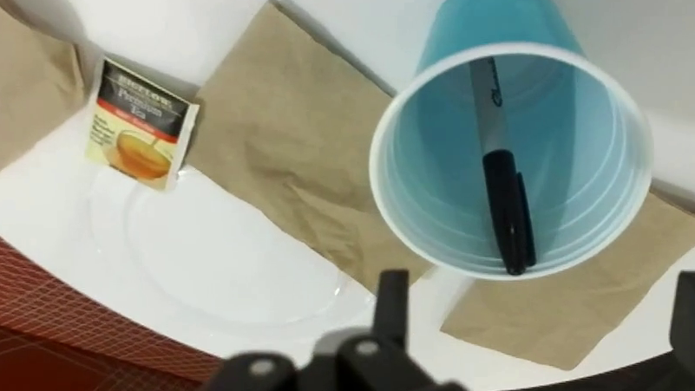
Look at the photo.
Is there a marker in this image?

Yes.

Can you see a tea packet?

Yes.

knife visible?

No.

